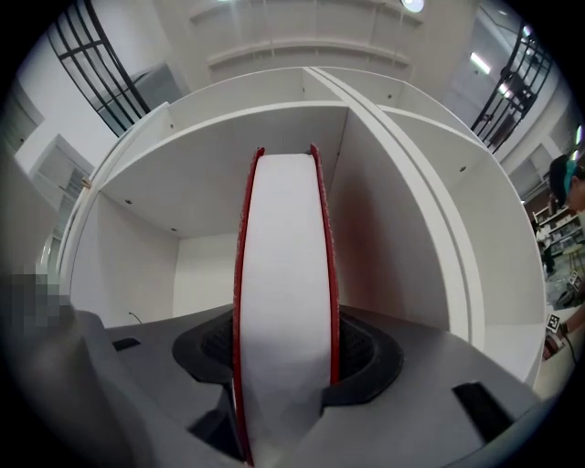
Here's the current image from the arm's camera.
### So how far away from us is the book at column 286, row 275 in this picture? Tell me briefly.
Around 2.7 inches.

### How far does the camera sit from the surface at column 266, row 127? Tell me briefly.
Somewhere near 4.4 inches.

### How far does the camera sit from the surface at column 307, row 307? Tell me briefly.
Somewhere near 2.5 inches.

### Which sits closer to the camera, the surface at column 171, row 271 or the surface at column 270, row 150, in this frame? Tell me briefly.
The surface at column 270, row 150, it seems.

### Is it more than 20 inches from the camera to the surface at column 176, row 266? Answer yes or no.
no

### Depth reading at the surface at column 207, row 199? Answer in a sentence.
Its depth is about 7.7 inches.

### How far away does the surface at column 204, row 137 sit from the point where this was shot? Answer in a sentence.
It's roughly 4.3 inches from the lens.

